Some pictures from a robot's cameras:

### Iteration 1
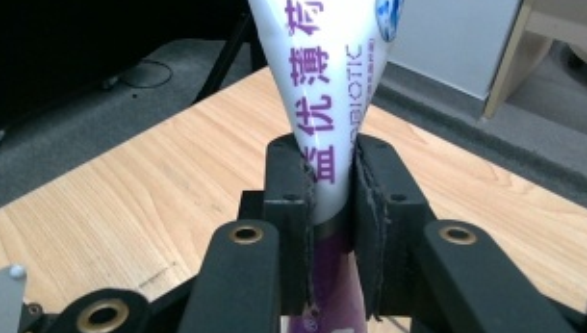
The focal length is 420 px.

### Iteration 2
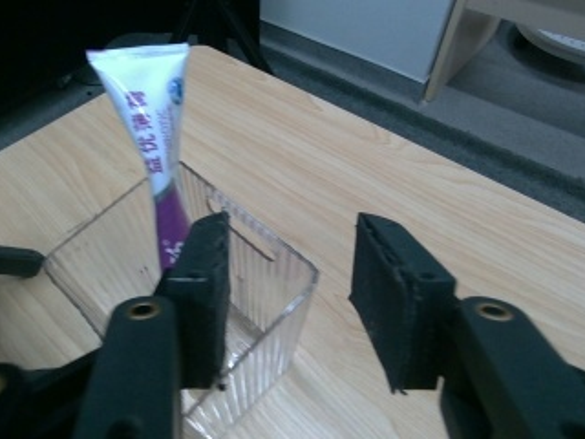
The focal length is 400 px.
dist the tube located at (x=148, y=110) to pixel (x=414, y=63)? 136.0cm
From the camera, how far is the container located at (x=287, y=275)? 19.9cm
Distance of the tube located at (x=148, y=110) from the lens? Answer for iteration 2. 17.6cm
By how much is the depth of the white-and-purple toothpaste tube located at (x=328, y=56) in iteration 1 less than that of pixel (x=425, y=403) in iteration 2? 18.1cm
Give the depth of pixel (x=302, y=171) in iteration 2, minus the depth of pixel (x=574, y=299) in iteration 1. 8.8cm
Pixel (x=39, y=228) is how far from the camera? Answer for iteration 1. 33.0cm
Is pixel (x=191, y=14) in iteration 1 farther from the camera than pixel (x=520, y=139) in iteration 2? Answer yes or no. yes
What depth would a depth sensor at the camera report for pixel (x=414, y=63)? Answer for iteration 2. 136.2cm
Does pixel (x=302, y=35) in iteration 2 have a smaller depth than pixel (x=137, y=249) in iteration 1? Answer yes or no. no
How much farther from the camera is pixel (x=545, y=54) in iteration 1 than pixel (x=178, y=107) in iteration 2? 149.9cm
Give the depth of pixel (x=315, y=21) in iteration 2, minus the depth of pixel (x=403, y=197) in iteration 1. 139.9cm
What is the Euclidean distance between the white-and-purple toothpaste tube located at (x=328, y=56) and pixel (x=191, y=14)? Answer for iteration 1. 160.9cm
